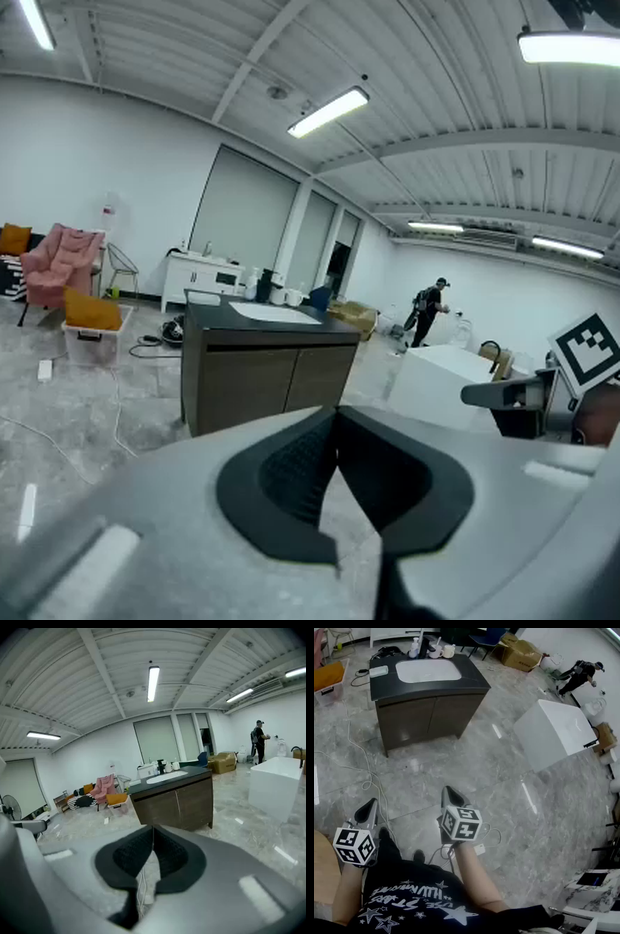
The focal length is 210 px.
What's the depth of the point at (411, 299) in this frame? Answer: approx. 5.08 meters
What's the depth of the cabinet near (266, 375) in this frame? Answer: approx. 0.81 meters
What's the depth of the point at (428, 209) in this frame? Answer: approx. 3.47 meters
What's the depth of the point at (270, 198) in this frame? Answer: approx. 3.57 meters
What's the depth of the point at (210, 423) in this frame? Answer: approx. 0.72 meters
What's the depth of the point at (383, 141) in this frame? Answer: approx. 2.23 meters
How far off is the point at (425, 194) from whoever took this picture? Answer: approx. 3.17 meters
